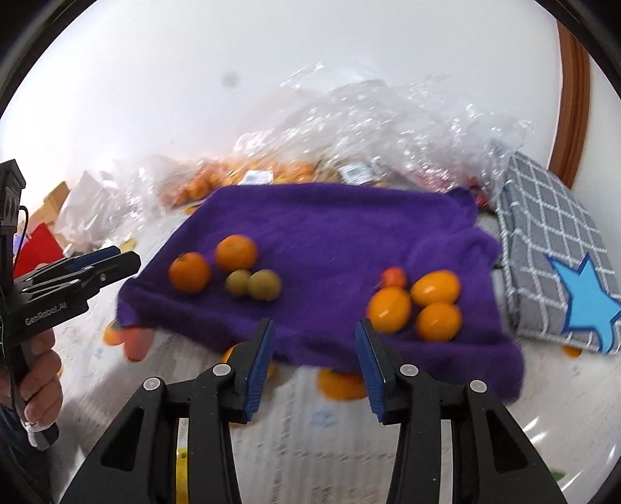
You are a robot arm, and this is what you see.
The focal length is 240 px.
Q: Camera distance of point (416, 383)? Use cm. Tell me briefly.
A: 7 cm, roughly.
Q: camera-to-point (236, 186) minus camera-to-point (196, 256)? Use cm. Tell me briefly.
A: 11 cm, approximately.
Q: Please compute the straight-line distance between point (153, 120) and point (461, 233). Use cm. Tell me briefly.
A: That's roughly 63 cm.
Q: Camera-wise, point (461, 233) or point (348, 85), which is closer? Tell me briefly.
A: Point (461, 233).
Q: How much is the distance from point (348, 85) to point (446, 294)? Use cm. Tell me briefly.
A: Approximately 37 cm.
Q: Can you tell if point (153, 120) is more than 30 cm away from the camera? Answer yes or no.
A: Yes
